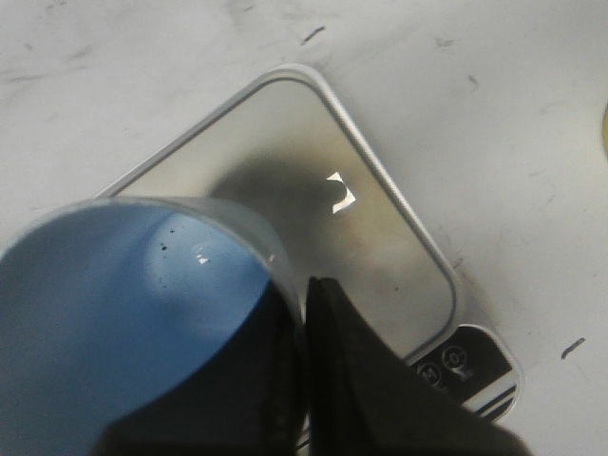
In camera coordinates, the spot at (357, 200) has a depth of 208 mm.
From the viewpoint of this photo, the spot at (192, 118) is 243 mm away.
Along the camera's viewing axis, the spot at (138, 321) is 172 mm out.
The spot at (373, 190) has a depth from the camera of 208 mm.
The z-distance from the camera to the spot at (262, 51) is 242 mm.
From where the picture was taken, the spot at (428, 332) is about 210 mm away.
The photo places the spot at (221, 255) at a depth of 194 mm.
